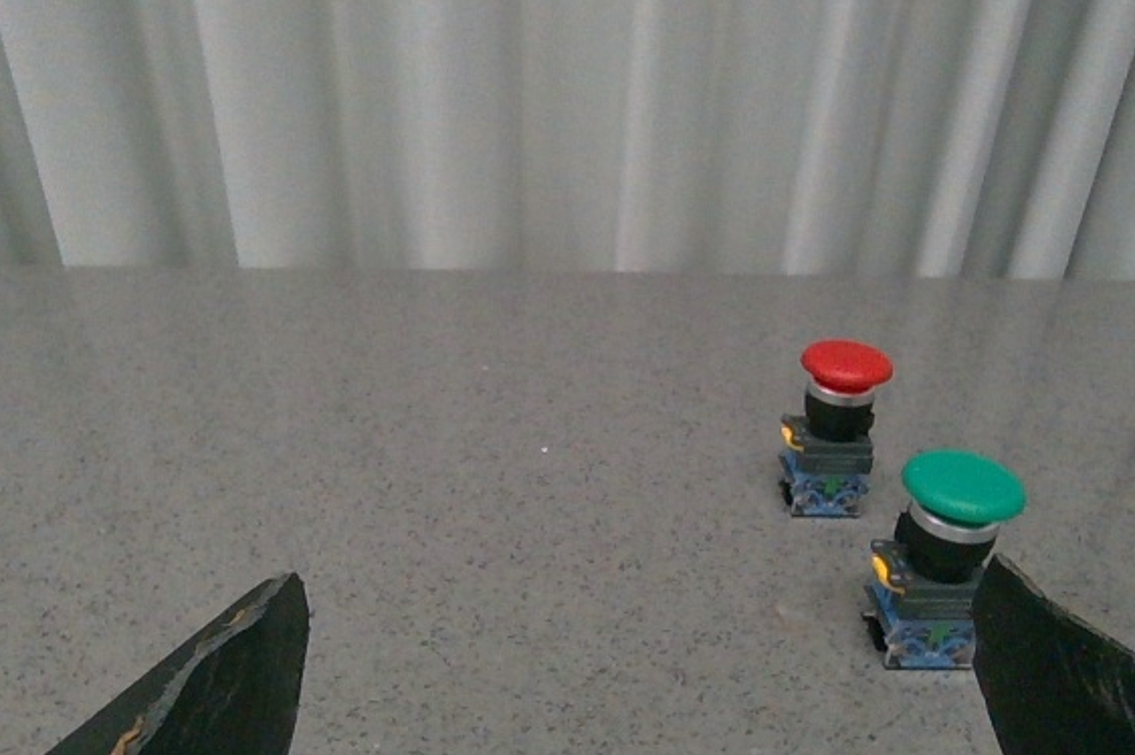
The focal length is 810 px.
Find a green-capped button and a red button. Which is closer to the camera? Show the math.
Green-capped button: at (964, 487), depth ≈ 26.6 cm
Red button: at (843, 366), depth ≈ 34.3 cm
Comparison: 26.6 < 34.3
Closer: green-capped button
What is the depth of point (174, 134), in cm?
66.7
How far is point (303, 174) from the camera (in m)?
0.658
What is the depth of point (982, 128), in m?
0.617
